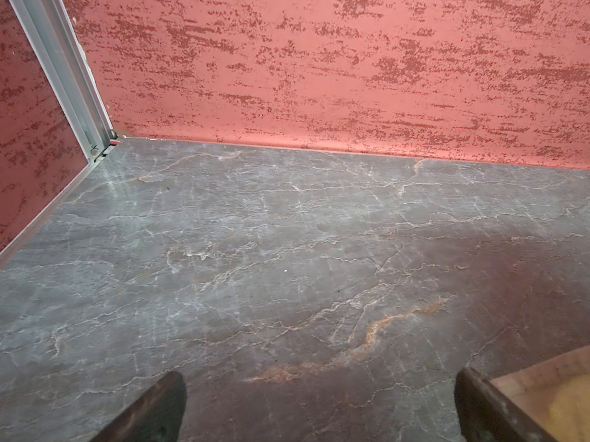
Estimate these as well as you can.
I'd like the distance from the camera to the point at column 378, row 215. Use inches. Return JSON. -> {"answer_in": 12.3}
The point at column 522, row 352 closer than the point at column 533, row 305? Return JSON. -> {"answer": true}
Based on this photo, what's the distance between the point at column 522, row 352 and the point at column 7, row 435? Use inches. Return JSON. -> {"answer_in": 13.5}
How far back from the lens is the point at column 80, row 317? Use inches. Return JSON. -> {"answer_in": 8.5}
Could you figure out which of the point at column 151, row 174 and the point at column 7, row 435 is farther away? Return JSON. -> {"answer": "point at column 151, row 174"}
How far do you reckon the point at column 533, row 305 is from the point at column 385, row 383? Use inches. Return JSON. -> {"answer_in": 6.6}
